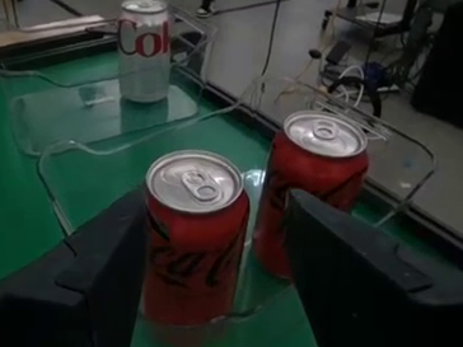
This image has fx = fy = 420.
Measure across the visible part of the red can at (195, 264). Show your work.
Actual size ≈ 10.5 cm
Edge pixels: (193, 325), (199, 151)
Size in pixels = √((199 - 193)² + (325 - 151)²) = 174 px
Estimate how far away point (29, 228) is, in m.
0.372
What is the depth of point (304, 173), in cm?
26.5
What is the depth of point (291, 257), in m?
0.099
